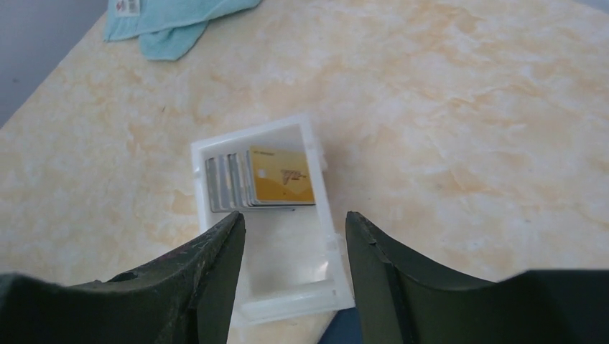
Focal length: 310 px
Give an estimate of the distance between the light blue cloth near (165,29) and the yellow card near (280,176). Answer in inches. 11.4 inches
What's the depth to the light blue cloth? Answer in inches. 16.7 inches
